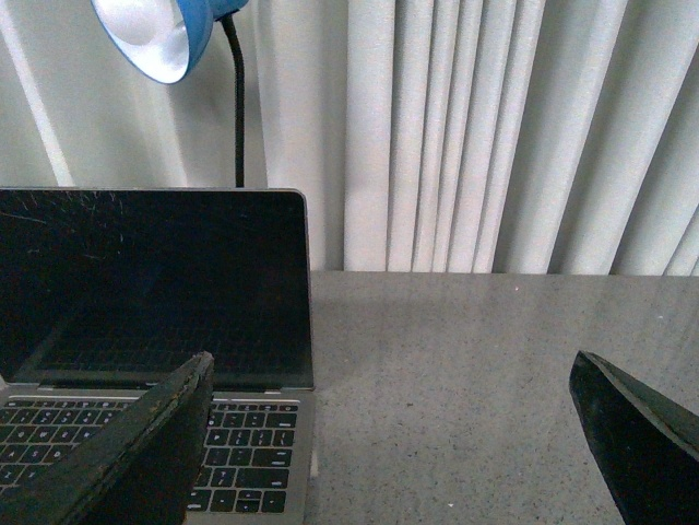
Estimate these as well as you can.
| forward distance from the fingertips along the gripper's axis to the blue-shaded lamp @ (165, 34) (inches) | 13 |
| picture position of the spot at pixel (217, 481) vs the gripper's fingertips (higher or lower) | lower |
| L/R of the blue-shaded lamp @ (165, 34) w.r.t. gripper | left |
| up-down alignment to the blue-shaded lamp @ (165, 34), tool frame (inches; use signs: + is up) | 2 |
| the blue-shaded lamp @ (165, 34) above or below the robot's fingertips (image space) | above |
